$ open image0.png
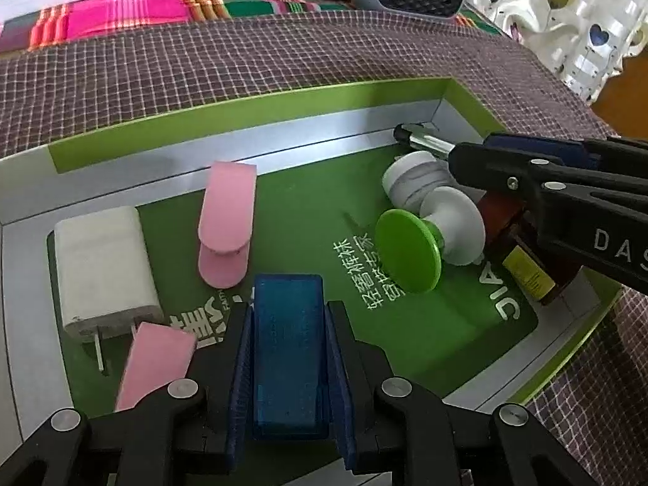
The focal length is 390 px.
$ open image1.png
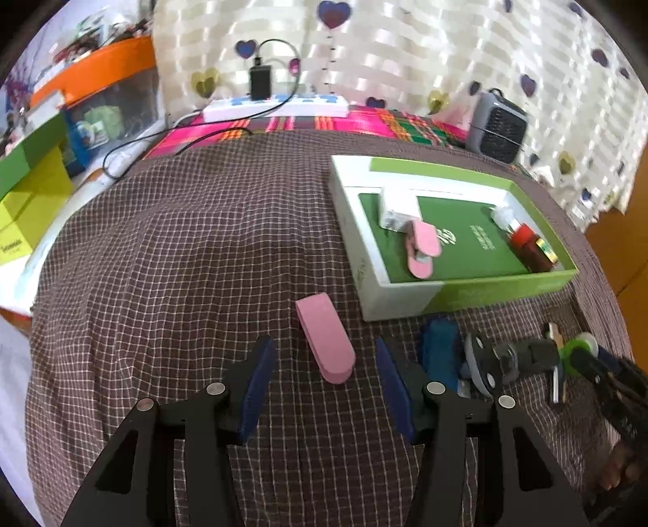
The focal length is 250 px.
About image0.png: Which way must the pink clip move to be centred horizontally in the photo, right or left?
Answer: right
